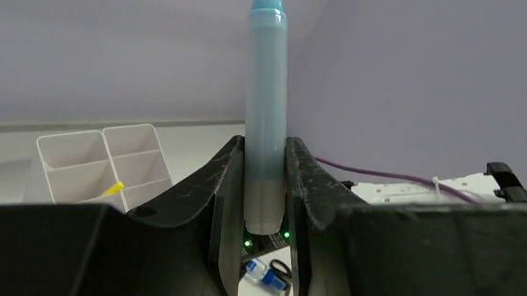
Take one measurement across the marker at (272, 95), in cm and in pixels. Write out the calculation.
True span ≈ 1.4 cm
Opposite edges: (248, 95), (286, 95)
Span in pixels = 286 - 248 = 38 px
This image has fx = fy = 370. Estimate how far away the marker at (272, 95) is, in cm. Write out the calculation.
Distance = focal length · true span / span in pixels = 370 · 1.4 / 38 = 13.6 cm
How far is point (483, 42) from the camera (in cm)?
77.9
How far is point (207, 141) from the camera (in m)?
0.947
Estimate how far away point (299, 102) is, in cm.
111.8
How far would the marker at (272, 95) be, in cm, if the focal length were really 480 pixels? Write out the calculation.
Distance = focal length · true span / span in pixels = 480 · 1.4 / 38 = 17.7 cm
